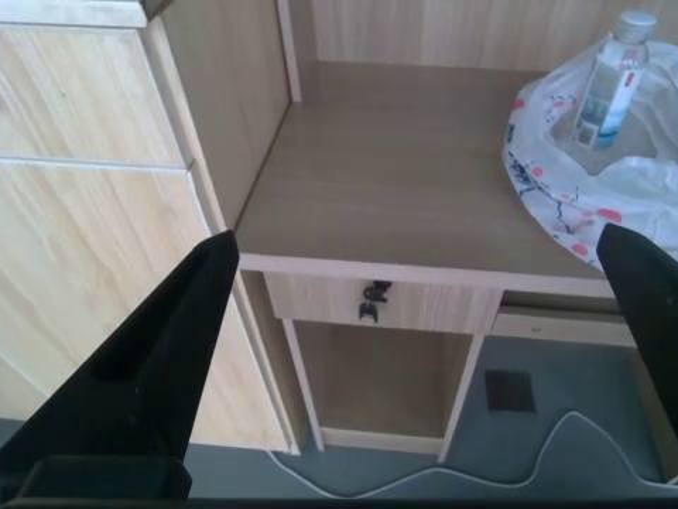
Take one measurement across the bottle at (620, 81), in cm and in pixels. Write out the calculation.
Real size ≈ 5.2 cm
Edges: (593, 70), (636, 88)
Size in pixels = sqrt((636 - 593)^2 + (88 - 70)^2) = 47 px
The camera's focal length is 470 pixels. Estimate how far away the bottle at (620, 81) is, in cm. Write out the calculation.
Depth = focal length * real size / size in pixels = 470 * 5.2 / 47 = 52.0 cm
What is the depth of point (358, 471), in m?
1.02
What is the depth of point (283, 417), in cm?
86.7
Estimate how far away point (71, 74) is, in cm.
37.6
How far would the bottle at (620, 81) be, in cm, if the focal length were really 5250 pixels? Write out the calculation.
Depth = focal length * real size / size in pixels = 5250 * 5.2 / 47 = 580.9 cm
